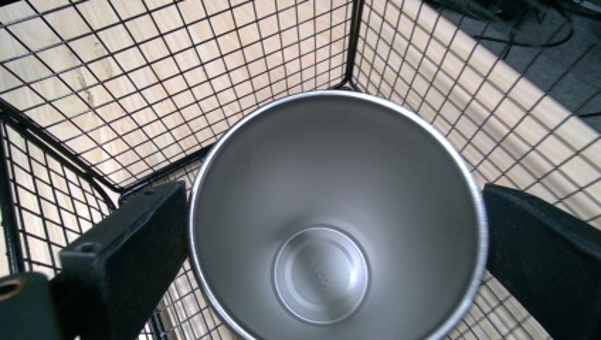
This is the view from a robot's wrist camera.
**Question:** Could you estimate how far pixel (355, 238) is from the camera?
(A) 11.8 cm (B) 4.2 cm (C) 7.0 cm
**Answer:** A

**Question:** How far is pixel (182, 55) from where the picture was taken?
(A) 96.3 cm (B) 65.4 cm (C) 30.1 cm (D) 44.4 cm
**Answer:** C

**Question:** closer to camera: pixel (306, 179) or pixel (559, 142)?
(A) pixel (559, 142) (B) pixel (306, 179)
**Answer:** B

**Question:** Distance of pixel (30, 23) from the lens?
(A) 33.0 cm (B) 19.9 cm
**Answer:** A

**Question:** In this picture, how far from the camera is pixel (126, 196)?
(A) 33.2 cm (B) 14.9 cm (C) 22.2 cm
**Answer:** C

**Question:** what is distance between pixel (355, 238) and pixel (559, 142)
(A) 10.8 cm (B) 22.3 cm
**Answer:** B

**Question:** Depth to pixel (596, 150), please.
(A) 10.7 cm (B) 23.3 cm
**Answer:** B

